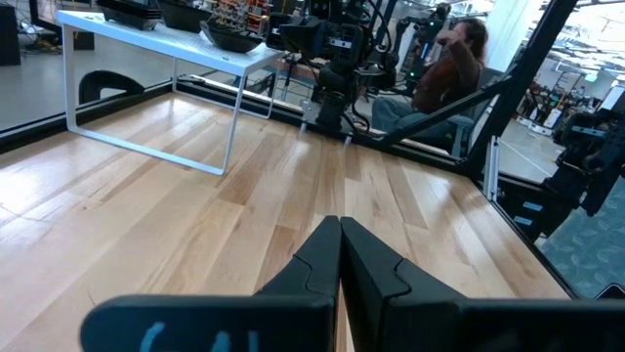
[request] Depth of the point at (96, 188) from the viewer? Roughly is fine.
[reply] Somewhere near 35 cm.
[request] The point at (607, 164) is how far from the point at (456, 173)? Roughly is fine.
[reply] I get 35 cm.
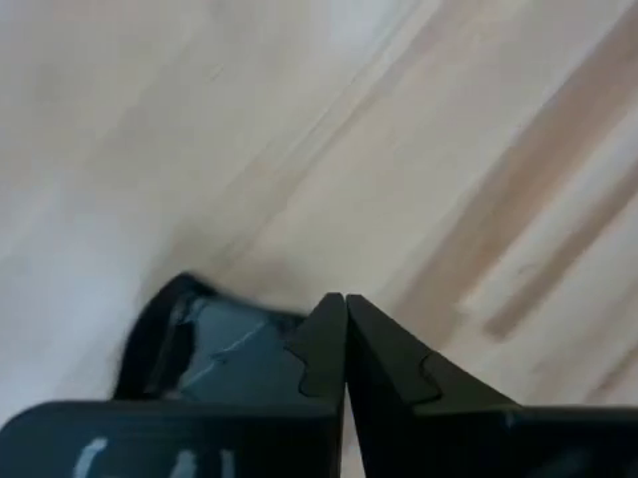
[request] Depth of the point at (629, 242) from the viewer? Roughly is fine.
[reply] Somewhere near 25 cm.
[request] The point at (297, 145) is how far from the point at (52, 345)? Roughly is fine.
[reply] I get 13 cm.
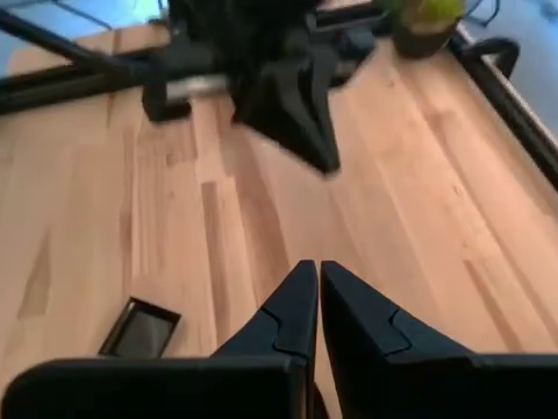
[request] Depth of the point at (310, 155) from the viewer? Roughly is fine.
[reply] Somewhere near 25 cm.
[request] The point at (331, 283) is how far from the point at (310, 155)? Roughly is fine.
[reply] I get 17 cm.
